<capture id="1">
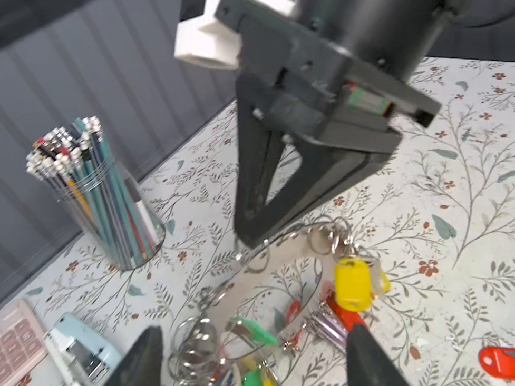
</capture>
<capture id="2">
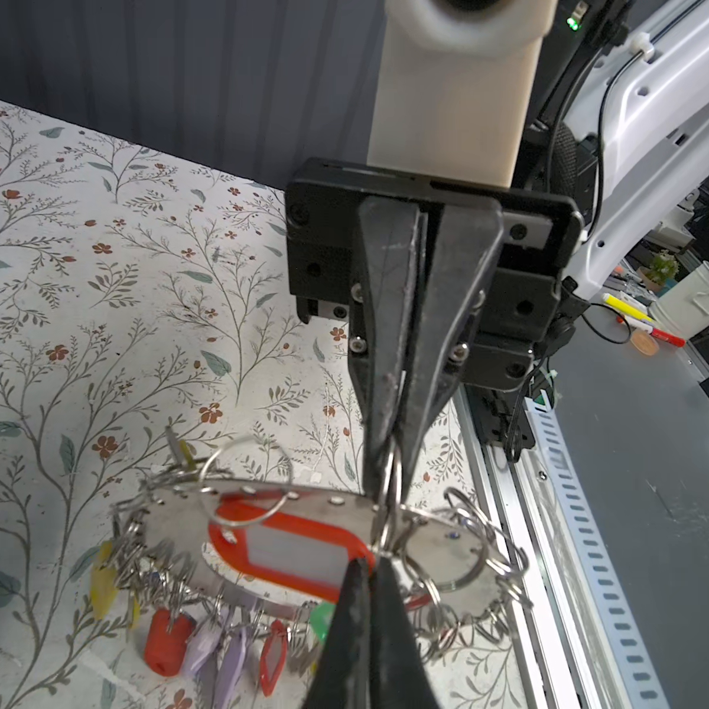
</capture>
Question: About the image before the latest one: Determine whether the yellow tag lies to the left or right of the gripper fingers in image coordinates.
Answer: Right

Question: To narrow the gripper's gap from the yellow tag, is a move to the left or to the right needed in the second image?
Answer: Left

